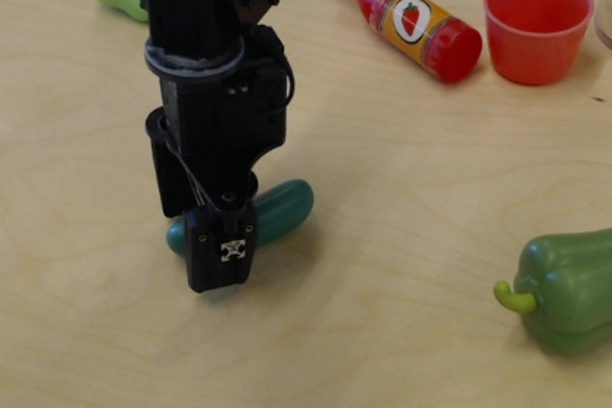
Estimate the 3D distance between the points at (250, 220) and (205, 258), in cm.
2.6
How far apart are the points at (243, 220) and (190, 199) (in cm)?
8.1
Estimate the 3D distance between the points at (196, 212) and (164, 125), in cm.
6.4
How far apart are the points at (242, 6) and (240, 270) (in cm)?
12.8
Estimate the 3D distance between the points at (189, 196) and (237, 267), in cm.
5.9
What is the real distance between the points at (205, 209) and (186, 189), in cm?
7.2
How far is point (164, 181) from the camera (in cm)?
43.5
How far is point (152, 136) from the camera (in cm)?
42.2
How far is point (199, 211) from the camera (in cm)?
37.5
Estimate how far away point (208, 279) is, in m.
0.404
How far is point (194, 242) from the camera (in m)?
0.375
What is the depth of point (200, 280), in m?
0.395
